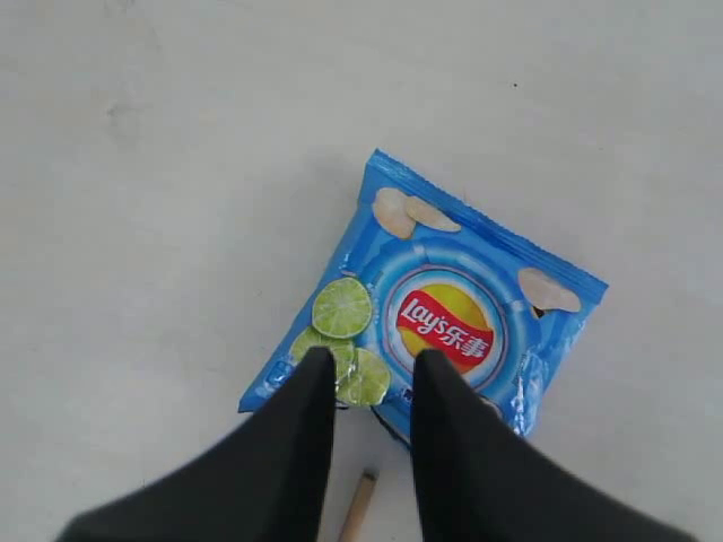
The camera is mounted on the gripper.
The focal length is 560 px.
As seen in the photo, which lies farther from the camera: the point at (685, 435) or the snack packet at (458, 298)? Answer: point at (685, 435)
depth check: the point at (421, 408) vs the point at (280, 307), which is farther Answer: point at (280, 307)
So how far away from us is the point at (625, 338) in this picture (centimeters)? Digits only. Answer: 28.7
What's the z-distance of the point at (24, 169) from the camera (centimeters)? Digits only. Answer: 25.7
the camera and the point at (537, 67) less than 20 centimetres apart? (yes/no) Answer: No
